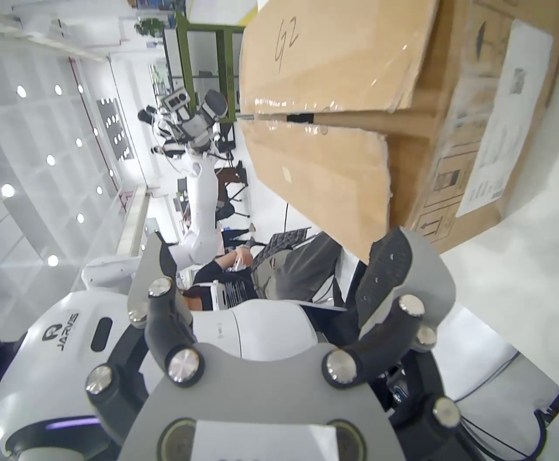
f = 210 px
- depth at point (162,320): 6.8 centimeters
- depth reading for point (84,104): 504.5 centimeters
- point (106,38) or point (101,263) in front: point (101,263)
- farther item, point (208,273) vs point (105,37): point (105,37)
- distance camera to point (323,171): 18.9 centimeters
